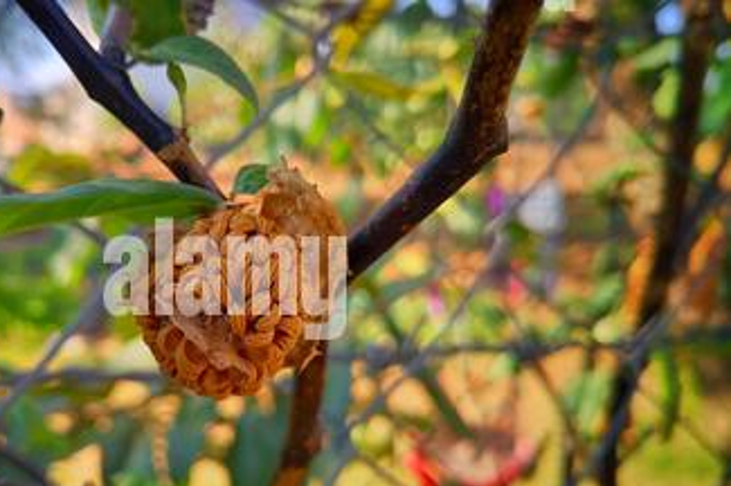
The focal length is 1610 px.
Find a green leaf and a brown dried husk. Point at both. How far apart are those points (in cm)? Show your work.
Green leaf: pixel (16, 217), depth ~ 28.0 cm
Brown dried husk: pixel (246, 334), depth ~ 27.4 cm
Offset across the image ~ 4.5 cm
Depth offset = 28.0 - 27.4 = 0.6 cm
Total distance = sqrt(offset across the image**2 + depth offset**2) = sqrt(4.5**2 + 0.6**2) = 4.5 cm
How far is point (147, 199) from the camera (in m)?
0.28
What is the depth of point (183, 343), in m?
0.28
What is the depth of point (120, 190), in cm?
27.6
